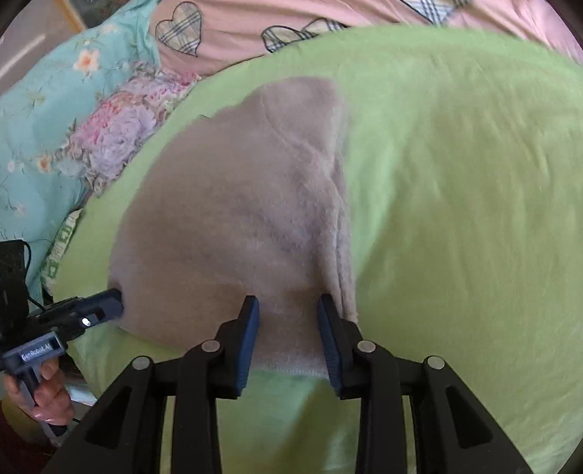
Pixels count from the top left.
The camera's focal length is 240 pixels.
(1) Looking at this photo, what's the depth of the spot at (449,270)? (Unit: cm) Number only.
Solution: 10.6
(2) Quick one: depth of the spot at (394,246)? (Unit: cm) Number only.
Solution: 13.6
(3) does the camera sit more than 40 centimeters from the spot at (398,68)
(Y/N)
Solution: N.
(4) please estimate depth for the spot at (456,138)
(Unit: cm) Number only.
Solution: 15.9
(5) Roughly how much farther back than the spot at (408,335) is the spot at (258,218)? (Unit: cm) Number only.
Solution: 3.3
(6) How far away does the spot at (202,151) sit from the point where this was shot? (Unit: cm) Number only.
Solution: 17.9
